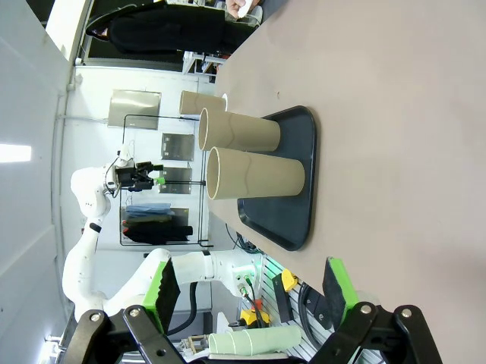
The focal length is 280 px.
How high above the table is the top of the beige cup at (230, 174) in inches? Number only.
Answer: 6.3
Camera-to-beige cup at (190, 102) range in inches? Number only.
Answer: 35.0
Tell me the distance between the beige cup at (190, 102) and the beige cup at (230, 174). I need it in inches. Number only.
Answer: 22.4
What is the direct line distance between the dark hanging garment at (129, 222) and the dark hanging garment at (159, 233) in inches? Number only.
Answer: 18.7
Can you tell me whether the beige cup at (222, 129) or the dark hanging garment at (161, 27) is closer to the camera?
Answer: beige cup
